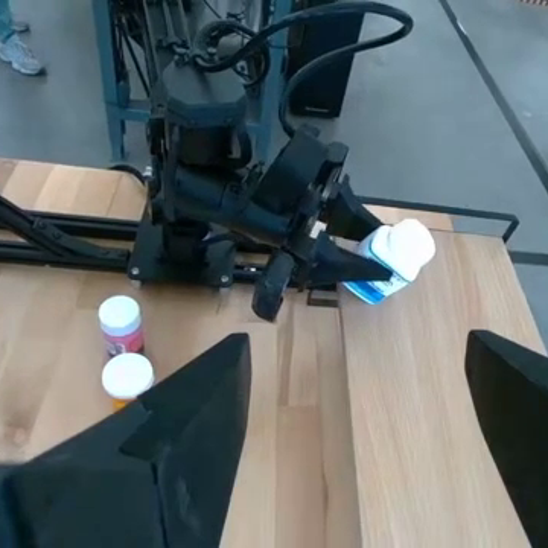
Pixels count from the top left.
### Tell me the sideways distance I'd have to cover to line up with the white bottle at x=399, y=245. Measure in cm. Round it. Don't use digits.
Right by six centimetres.

### Guess how far the white bottle at x=399, y=245 is from the lens. Measure in cm. Round it. Don't use digits.
Forty-one centimetres.

